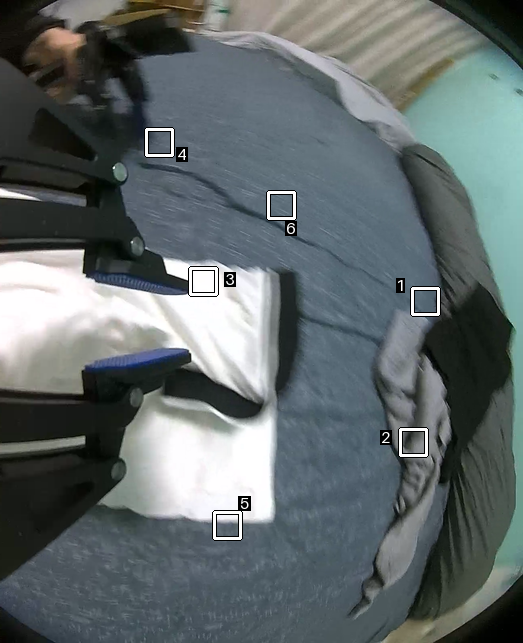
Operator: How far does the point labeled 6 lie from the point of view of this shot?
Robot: 315 mm
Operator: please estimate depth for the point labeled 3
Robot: 208 mm
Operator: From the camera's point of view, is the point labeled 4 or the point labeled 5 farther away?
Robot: The point labeled 4
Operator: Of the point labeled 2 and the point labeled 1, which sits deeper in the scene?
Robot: The point labeled 1
